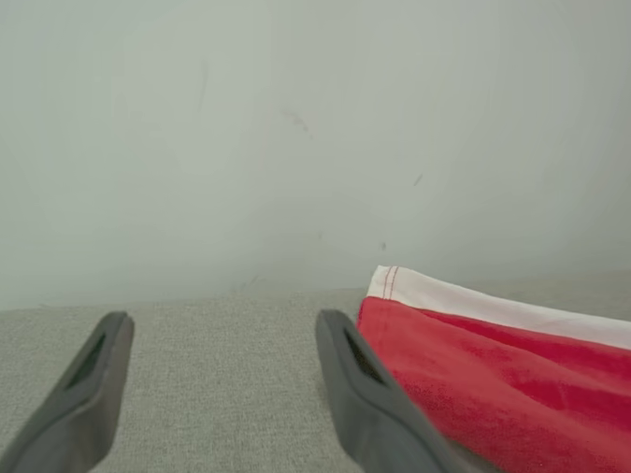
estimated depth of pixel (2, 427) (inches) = 8.6
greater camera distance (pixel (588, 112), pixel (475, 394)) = pixel (588, 112)
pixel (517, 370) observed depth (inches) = 10.2
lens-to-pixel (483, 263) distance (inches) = 28.2
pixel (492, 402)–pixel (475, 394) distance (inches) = 0.3
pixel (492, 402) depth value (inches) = 8.9
